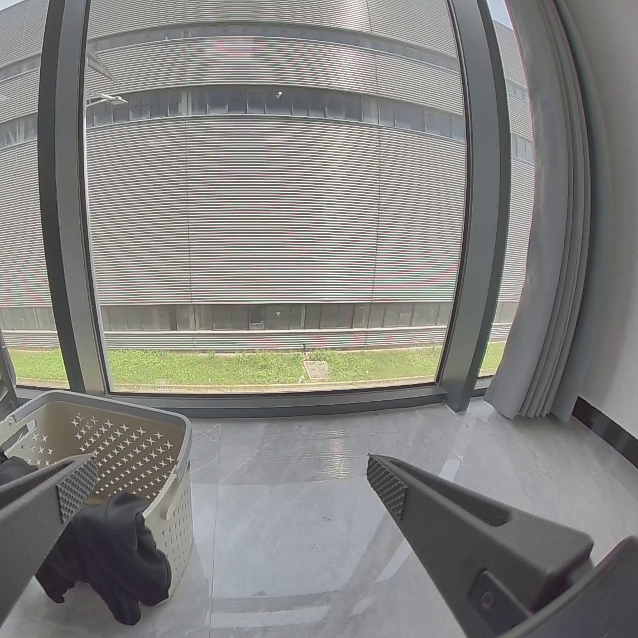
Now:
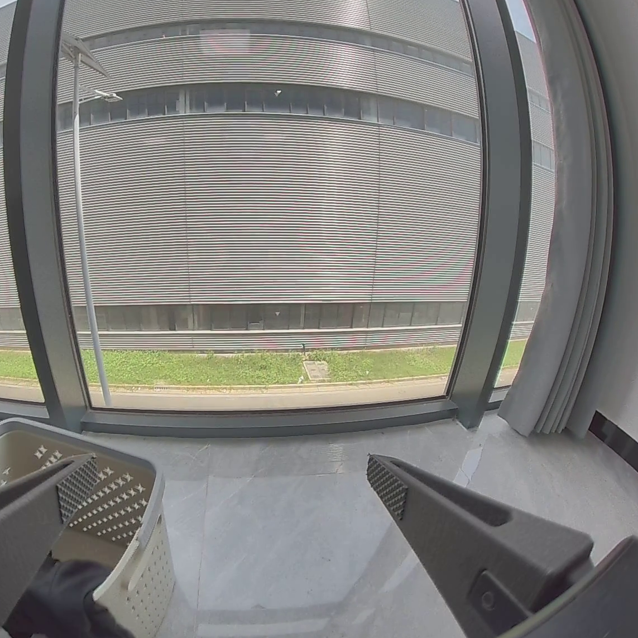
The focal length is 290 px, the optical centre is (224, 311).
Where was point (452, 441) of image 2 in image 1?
[442, 423]
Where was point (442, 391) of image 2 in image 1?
[432, 379]
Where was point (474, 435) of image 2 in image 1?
[462, 418]
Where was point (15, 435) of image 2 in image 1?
[55, 405]
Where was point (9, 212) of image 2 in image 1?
[43, 211]
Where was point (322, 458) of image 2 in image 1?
[321, 435]
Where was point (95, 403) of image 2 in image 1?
[113, 388]
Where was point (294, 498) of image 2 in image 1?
[297, 468]
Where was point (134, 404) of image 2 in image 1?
[150, 389]
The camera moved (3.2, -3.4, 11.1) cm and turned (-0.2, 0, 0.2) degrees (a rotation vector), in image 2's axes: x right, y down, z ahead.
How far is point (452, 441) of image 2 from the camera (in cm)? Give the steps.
In image 1: (442, 423)
Lens distortion: too large to triangulate
Estimated depth ≈ 80.9 cm
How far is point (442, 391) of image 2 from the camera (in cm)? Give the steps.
In image 1: (432, 379)
Lens distortion: too large to triangulate
Estimated depth ≈ 99.6 cm
